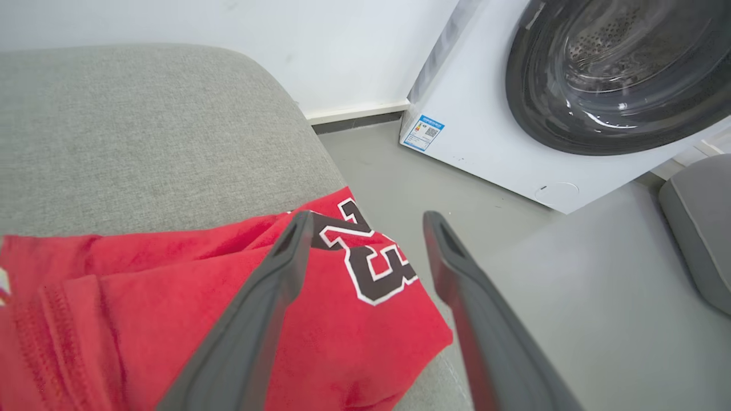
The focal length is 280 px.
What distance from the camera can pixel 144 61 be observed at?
23.9 centimetres

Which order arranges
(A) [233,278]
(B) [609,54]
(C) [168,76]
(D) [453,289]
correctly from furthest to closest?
(B) [609,54] → (C) [168,76] → (A) [233,278] → (D) [453,289]

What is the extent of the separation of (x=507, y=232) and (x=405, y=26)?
0.593 meters

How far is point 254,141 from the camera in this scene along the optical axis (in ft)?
0.757

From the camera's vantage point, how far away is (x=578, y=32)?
20.18 inches

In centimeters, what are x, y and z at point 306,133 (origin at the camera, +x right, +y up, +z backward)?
(-5.4, 6.6, -26.6)

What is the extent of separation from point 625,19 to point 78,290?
0.782 m

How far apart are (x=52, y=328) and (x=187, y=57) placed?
26.0 centimetres

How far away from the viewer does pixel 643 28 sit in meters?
0.476

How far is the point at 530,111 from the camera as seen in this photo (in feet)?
2.039

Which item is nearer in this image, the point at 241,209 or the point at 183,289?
the point at 183,289

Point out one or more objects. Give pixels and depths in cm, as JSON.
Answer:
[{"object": "white washing machine", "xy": [485, 148], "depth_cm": 75.2}, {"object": "dark round door", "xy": [617, 69], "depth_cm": 53.8}, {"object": "garment", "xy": [189, 308], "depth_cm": 12.5}, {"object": "small label", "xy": [422, 132], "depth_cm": 76.2}]

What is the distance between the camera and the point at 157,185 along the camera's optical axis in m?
0.179

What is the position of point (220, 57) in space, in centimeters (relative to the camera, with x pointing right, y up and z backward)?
(-14.6, 14.8, -28.2)

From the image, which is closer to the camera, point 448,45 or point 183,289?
point 183,289

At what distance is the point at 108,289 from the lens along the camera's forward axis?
11.4cm

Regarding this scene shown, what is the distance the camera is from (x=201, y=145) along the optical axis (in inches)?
8.21

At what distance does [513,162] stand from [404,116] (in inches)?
13.18
